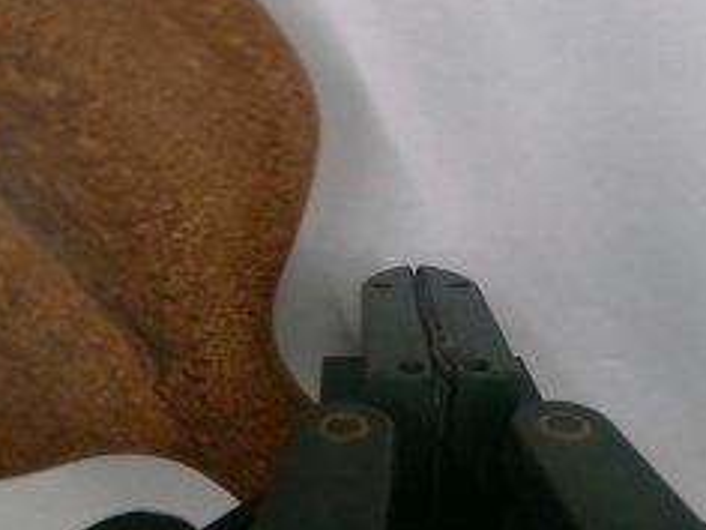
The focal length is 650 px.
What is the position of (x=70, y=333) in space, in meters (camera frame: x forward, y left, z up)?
(0.096, 0.042, -0.010)

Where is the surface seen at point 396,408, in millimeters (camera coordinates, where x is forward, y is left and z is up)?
(75, -5, -17)

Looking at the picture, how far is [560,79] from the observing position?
0.380 ft

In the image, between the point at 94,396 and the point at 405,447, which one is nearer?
the point at 405,447

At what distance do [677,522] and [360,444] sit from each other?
0.097ft

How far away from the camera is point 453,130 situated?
0.12 meters

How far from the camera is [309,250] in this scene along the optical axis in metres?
0.11

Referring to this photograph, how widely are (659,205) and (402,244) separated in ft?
0.15

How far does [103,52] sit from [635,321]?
9.9cm

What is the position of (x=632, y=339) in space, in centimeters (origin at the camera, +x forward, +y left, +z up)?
(11.8, -5.1, -1.4)

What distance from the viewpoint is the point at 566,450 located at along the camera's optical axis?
6.5 centimetres

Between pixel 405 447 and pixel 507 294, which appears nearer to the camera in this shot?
pixel 405 447

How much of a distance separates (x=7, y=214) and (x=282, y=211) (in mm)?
40

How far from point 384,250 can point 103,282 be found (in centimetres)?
4.8

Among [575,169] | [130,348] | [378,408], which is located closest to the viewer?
[378,408]

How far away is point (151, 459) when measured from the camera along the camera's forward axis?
0.10 m

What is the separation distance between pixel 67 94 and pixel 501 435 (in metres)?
0.07

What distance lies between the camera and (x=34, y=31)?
0.301 ft

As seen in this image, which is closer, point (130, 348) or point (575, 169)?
point (130, 348)

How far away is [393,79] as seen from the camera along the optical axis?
0.12m

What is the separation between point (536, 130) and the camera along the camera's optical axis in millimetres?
116

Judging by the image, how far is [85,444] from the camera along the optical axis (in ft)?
0.32

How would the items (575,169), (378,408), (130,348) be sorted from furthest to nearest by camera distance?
(575,169) → (130,348) → (378,408)
